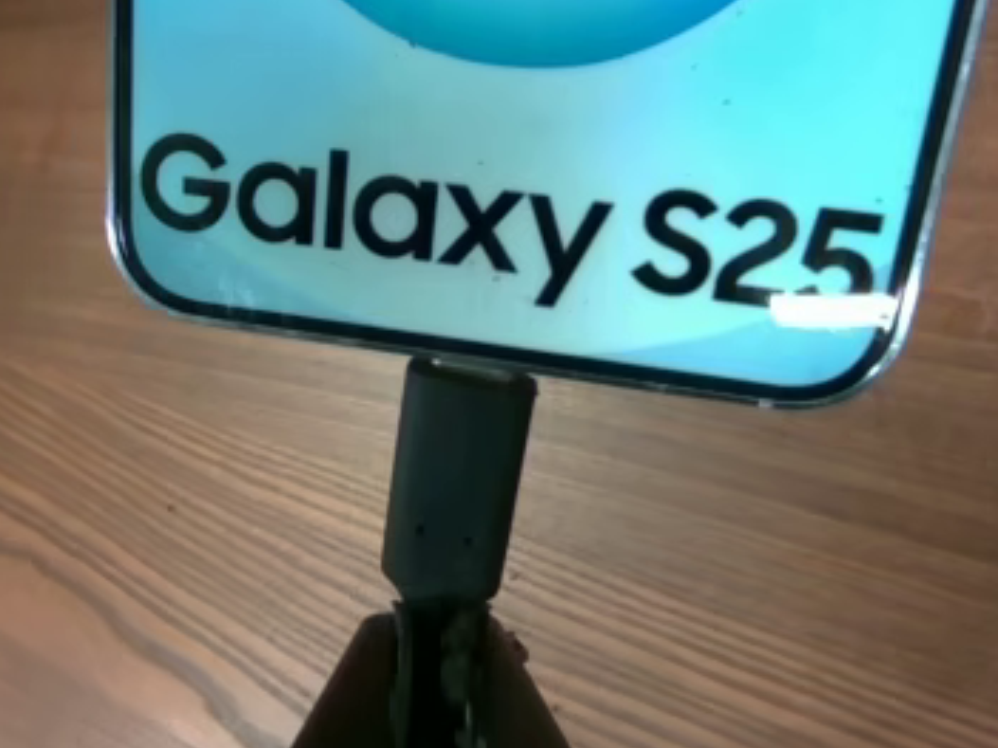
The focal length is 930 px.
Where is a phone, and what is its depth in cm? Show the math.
Position in the image: (544, 49)
Edge pixels: (113, 95), (958, 108)
Span in pixels = √((958 - 113)² + (108 - 95)²) = 845 px
True span ≈ 6.6 cm
Depth = focal length · true span / span in pixels = 930 · 6.6 / 845 = 7.3 cm
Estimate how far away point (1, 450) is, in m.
0.57
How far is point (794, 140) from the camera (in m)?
0.07
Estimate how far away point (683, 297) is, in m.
0.07
